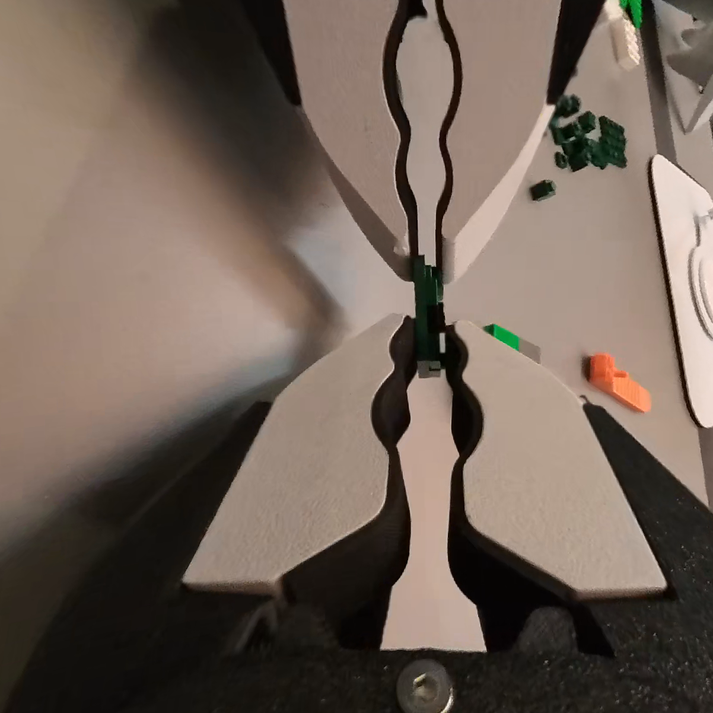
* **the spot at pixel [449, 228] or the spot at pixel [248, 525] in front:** the spot at pixel [248, 525]
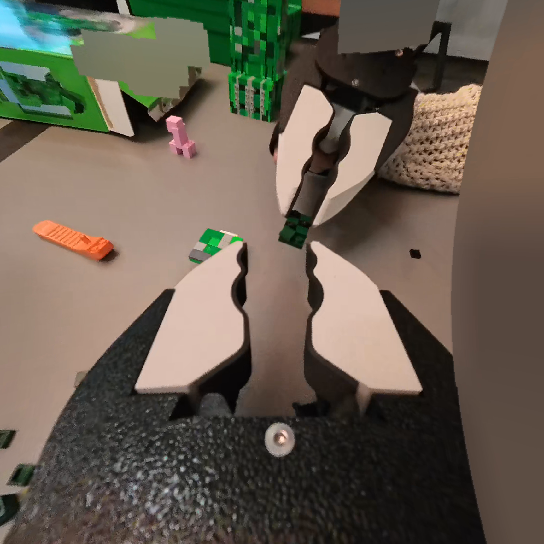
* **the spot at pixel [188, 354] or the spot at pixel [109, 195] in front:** the spot at pixel [188, 354]
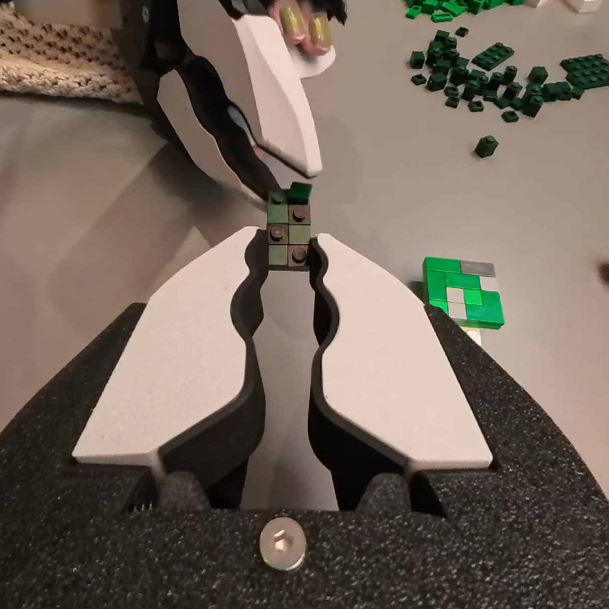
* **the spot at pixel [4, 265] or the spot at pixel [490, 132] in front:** the spot at pixel [4, 265]
